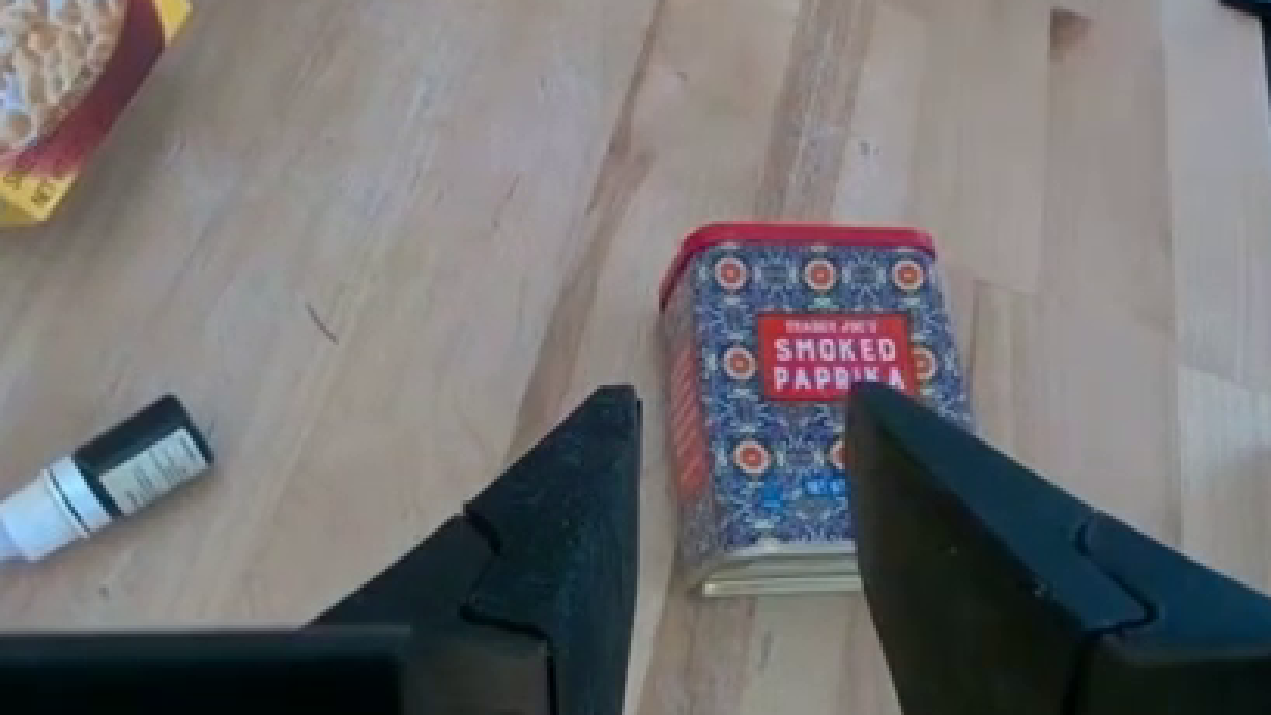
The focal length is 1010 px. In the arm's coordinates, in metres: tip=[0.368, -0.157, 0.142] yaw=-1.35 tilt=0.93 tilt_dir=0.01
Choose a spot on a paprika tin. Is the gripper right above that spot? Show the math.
Paprika tin: at (818, 396)
Spot straight below the gripper: (516, 647)
Offset right in the image ≈ 0.058 m
Offset up in the image ≈ 0.049 m
Image right, in the arm's axes = (cos(yaw), sin(yaw)) = (cos(-1.35), sin(-1.35)) = (0.219, -0.976)
Image up, in the arm's axes = (-sin(yaw), cos(yaw)) = (0.976, 0.219)
Move = offset right * image right + offset up * image up = 0.058 * (0.219, -0.976) + 0.049 * (0.976, 0.219) = (0.061, -0.046) m
Goal = tip + move = (0.368, -0.157) + (0.061, -0.046) = (0.429, -0.203) m
Length of the move = sqrt(0.061^2 + (-0.046)^2) = 0.076 m
Lined up (within 0.02 m)? 0.076 >= 0.02, so no
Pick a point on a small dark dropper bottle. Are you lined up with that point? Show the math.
Small dark dropper bottle: at (100, 480)
Spot straight below the gripper: (516, 647)
Offset right in the image ≈ -0.093 m
Offset up in the image ≈ 0.027 m
Image right, in the arm's axes = (cos(yaw), sin(yaw)) = (cos(-1.35), sin(-1.35)) = (0.219, -0.976)
Image up, in the arm's axes = (-sin(yaw), cos(yaw)) = (0.976, 0.219)
Move = offset right * image right + offset up * image up = -0.093 * (0.219, -0.976) + 0.027 * (0.976, 0.219) = (0.006, 0.097) m
Goal = tip + move = (0.368, -0.157) + (0.006, 0.097) = (0.374, -0.060) m
Length of the move = sqrt(0.006^2 + 0.097^2) = 0.097 m
Lined up (within 0.02 m)? 0.097 >= 0.02, so no
